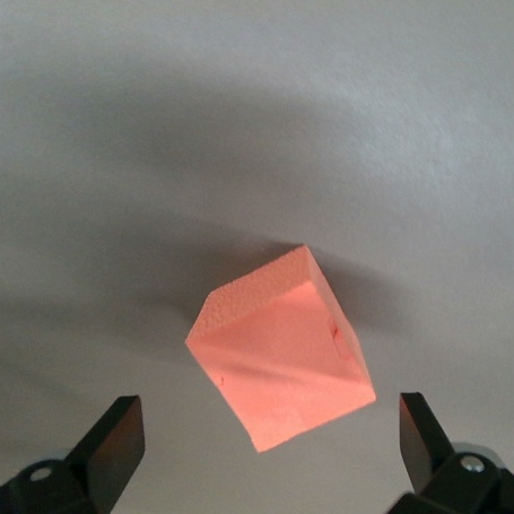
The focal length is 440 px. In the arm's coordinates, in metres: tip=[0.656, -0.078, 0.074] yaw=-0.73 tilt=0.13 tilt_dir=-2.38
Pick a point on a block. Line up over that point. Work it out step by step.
Block: pixel (281, 350)
Where the gripper would land: (275, 372)
Error right in the image ≈ 0.003 m
Error up in the image ≈ 0.011 m
Image right, in the arm's axes = (cos(yaw), sin(yaw)) = (cos(-0.73), sin(-0.73)) = (0.745, -0.667)
Image up, in the arm's axes = (-sin(yaw), cos(yaw)) = (0.667, 0.745)
Move = error right · image right + error up · image up = 0.003 · (0.745, -0.667) + 0.011 · (0.667, 0.745) = (0.010, 0.006) m
New position = tip + move = (0.656, -0.078) + (0.010, 0.006) = (0.666, -0.072) m
Distance to move = √(0.010² + 0.006²) = 0.012 m
Already lined up (within 0.02 m)? 0.012 < 0.02, so yes
